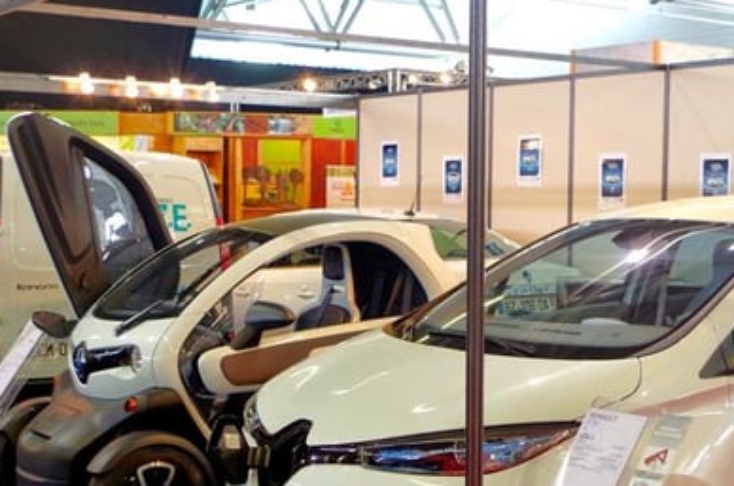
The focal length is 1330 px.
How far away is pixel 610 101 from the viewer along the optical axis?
28.6ft

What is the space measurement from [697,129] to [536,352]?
14.9 ft

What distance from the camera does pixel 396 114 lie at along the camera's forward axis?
1058 centimetres

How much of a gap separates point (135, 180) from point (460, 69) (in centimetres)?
719

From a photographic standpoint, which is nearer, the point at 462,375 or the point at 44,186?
the point at 462,375

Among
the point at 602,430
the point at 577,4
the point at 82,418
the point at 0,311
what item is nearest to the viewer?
the point at 602,430

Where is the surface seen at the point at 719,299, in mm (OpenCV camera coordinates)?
(1069, 171, 3969)

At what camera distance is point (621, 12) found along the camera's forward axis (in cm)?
1999

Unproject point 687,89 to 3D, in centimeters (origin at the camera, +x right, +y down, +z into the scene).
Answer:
(198, -94, 816)

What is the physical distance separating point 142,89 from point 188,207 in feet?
7.04

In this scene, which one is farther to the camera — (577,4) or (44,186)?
(577,4)

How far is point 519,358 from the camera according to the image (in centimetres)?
393

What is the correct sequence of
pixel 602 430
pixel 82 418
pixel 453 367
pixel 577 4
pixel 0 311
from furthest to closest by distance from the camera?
pixel 577 4 → pixel 0 311 → pixel 82 418 → pixel 453 367 → pixel 602 430

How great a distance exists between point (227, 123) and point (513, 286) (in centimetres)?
922

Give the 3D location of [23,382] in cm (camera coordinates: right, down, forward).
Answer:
(-156, 64, 609)

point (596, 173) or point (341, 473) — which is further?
point (596, 173)

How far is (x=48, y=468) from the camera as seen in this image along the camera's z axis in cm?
533

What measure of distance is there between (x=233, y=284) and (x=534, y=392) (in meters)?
2.25

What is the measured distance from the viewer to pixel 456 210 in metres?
9.89

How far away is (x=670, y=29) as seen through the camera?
19563 mm

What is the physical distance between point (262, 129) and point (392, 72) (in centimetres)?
168

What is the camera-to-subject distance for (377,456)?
3.69 metres

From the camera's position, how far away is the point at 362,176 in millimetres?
11074
